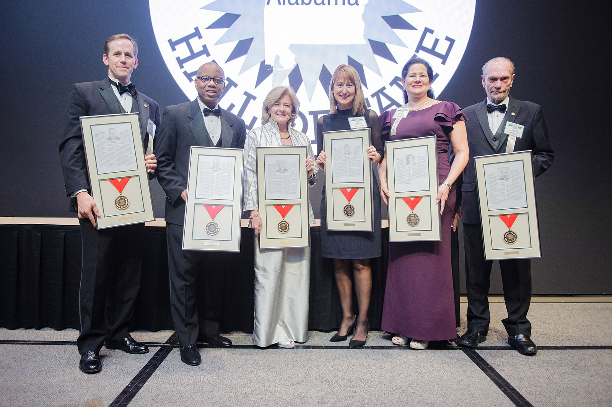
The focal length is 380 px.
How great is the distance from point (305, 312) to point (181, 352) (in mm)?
770

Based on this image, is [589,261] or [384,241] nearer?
[384,241]

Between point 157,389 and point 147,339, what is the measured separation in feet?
2.56

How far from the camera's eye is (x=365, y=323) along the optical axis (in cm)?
247

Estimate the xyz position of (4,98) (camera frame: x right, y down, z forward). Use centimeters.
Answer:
(-269, -94, 344)

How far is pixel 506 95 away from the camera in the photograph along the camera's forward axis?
2.48 metres

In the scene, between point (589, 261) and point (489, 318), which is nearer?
point (489, 318)

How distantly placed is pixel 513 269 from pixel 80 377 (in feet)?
8.28

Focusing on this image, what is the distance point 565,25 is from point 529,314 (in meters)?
2.62

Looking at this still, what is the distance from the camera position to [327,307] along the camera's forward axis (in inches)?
106

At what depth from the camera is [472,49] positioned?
348 centimetres

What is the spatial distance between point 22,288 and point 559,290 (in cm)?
444

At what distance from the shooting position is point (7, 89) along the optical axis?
135 inches

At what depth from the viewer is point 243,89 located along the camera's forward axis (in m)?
3.39

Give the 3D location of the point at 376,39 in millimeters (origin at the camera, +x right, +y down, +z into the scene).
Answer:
(621, -1454, 3400)

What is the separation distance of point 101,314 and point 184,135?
112cm

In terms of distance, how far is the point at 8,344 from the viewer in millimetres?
2412

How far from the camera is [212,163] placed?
217cm

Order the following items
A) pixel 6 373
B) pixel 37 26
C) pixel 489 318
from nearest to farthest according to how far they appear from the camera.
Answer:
pixel 6 373, pixel 489 318, pixel 37 26

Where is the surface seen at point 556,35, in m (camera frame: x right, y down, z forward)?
(2.29, -1.53, 3.51)

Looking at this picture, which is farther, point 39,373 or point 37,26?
point 37,26

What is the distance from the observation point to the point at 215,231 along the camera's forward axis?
7.03 ft

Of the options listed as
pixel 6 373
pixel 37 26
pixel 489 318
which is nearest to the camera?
pixel 6 373
